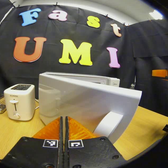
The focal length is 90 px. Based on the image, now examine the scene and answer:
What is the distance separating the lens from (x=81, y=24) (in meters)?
0.77

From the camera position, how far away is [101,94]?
0.417 feet

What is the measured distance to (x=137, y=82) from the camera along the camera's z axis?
1.04 meters

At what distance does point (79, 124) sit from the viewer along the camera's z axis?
119mm

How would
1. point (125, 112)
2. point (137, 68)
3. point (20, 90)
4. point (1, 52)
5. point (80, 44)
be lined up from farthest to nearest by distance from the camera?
point (137, 68)
point (80, 44)
point (1, 52)
point (20, 90)
point (125, 112)

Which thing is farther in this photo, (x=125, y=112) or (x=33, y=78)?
(x=33, y=78)

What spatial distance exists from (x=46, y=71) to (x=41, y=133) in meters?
0.68

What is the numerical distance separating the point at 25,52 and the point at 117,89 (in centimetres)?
77.1

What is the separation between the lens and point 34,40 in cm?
58.0

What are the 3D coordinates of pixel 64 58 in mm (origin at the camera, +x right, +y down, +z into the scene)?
(-172, -264, 729)

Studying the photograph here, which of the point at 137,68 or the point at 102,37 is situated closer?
the point at 102,37

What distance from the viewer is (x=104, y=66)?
87.6 cm

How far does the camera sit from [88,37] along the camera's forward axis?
811 mm

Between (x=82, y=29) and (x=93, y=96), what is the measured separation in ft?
3.16

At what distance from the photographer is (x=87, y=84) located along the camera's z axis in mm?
144

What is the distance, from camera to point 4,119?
216 mm

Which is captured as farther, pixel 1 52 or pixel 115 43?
pixel 115 43

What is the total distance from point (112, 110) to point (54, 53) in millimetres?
737

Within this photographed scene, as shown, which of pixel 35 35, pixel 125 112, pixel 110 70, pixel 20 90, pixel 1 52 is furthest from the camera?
pixel 110 70

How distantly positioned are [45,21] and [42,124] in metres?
1.04

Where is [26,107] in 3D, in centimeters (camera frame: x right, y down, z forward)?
(-22.4, 11.2, 27.2)

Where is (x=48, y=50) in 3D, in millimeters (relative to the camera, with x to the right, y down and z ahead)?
(-309, -346, 658)

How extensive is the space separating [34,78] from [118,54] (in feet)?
3.25
